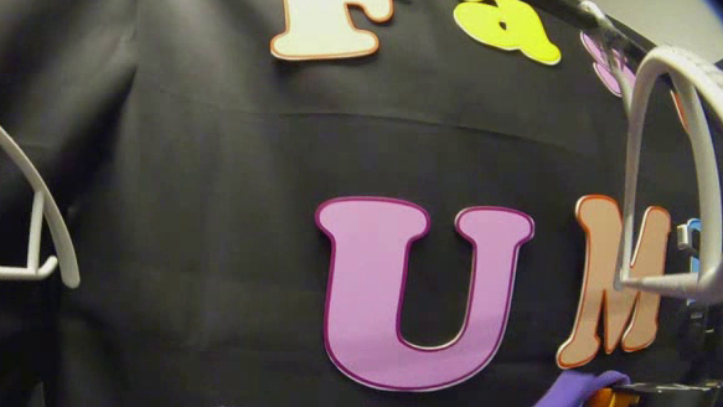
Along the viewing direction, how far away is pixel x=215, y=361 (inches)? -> It's 16.1 in away.
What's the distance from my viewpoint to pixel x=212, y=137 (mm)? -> Pixel x=212, y=137 sits about 498 mm away.
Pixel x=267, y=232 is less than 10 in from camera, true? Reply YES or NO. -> NO.
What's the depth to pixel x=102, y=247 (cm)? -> Pixel x=102, y=247 sits about 40.3 cm away.
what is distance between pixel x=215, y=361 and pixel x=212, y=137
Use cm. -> About 33.1 cm.
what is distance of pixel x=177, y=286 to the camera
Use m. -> It's about 0.423 m away.
